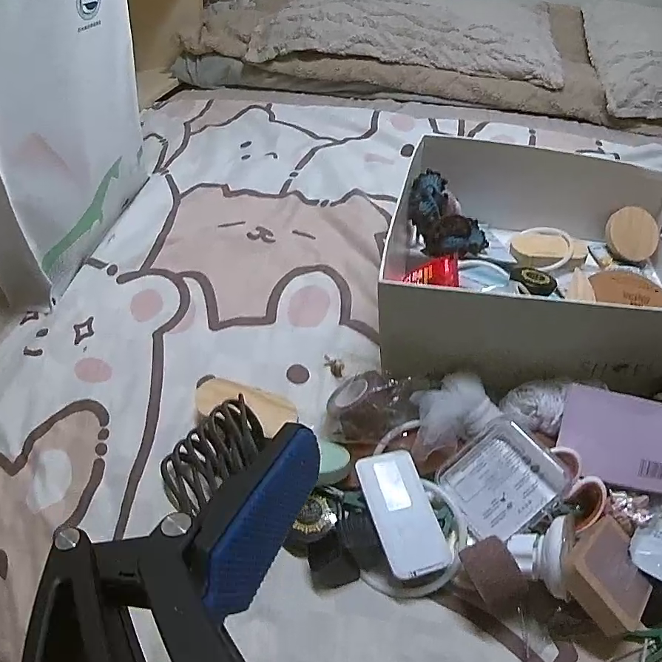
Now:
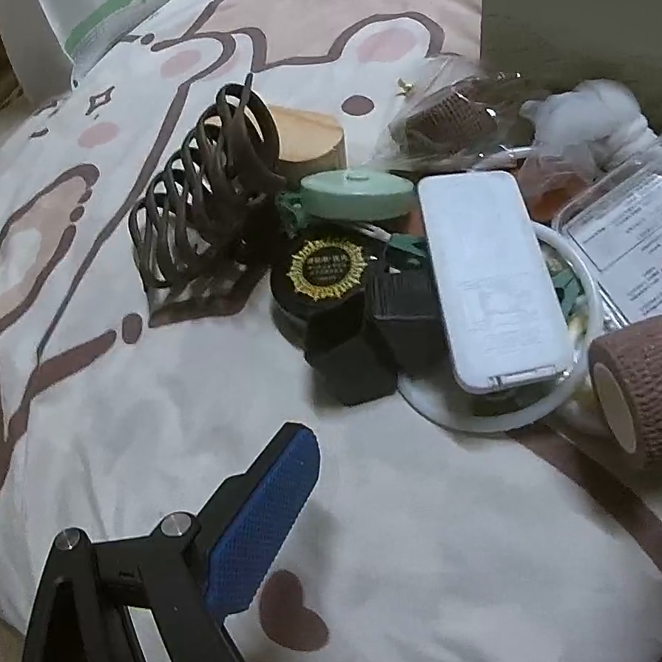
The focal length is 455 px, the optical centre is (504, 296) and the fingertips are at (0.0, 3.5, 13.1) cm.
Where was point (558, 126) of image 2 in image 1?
[433, 418]
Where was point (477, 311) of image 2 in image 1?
[398, 538]
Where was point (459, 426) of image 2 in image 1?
[397, 594]
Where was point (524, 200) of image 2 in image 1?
[417, 469]
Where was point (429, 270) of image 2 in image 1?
[369, 517]
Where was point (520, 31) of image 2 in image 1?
[406, 343]
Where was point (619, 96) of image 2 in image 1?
[471, 387]
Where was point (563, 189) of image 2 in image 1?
[440, 454]
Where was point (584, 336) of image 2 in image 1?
[458, 541]
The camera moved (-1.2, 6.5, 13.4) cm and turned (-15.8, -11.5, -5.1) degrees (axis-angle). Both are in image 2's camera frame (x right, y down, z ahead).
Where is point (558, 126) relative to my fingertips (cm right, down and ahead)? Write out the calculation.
In image 1: (433, 418)
Lens distortion: too large to triangulate
Depth by eye ≈ 17.1 cm
Right of the camera ≈ 2.1 cm
Down from the camera ≈ -6.8 cm
Offset = (right, down, depth) - fingertips = (2.1, -6.8, 17.1) - (0.0, 3.5, 13.1) = (2.1, -10.3, 4.0) cm
Between the fingers? no
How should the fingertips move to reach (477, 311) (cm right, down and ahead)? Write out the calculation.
In image 1: (398, 538)
Lens distortion: too large to triangulate
Depth by eye ≈ 14.4 cm
Right of the camera = (x - centre x) * depth / focal length = (477 - 504) * 14.4 / 455 = -0.9 cm
Down from the camera = (y - centre y) * depth / focal length = (311 - 296) * 14.4 / 455 = 0.5 cm
Offset = (right, down, depth) - fingertips = (-0.9, 0.5, 14.4) - (0.0, 3.5, 13.1) = (-0.9, -3.0, 1.3) cm
Between the fingers? no
